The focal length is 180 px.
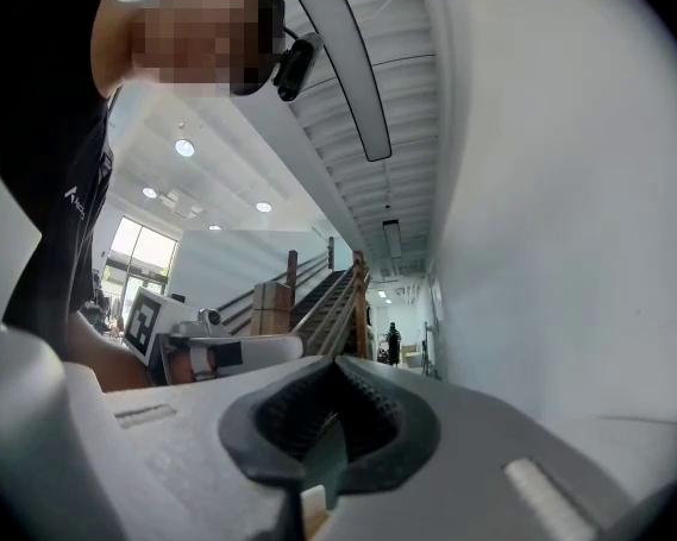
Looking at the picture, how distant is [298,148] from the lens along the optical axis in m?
1.36

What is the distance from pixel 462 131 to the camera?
884 mm

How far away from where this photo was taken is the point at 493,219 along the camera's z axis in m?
0.84

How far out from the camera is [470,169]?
96.5cm

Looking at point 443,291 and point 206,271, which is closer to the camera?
point 206,271

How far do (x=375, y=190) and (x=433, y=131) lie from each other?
0.97 metres

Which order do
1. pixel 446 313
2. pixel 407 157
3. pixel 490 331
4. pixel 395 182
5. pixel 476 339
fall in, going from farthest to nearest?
pixel 446 313 → pixel 395 182 → pixel 407 157 → pixel 476 339 → pixel 490 331

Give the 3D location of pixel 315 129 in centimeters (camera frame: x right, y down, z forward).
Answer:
(-19.6, -126.8, 135.0)

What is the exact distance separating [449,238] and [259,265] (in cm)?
295.8

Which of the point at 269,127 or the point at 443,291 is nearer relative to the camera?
the point at 269,127

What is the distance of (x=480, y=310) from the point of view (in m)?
1.21

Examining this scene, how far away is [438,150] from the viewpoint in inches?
58.43

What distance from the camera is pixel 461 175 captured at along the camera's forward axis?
1.14 m

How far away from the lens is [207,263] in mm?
2052

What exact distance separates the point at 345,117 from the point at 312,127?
309mm

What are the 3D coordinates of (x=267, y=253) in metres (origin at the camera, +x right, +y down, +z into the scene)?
(-1.382, -0.322, 3.316)

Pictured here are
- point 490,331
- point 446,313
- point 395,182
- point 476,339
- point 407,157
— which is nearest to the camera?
point 490,331

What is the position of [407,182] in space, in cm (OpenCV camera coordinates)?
(84.5, -107.2, 198.6)

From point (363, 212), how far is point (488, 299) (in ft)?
6.49

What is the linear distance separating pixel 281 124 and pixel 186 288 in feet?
6.61

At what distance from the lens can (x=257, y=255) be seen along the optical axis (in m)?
3.04

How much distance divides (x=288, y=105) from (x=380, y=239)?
2.69 m

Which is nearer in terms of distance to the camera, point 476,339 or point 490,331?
point 490,331
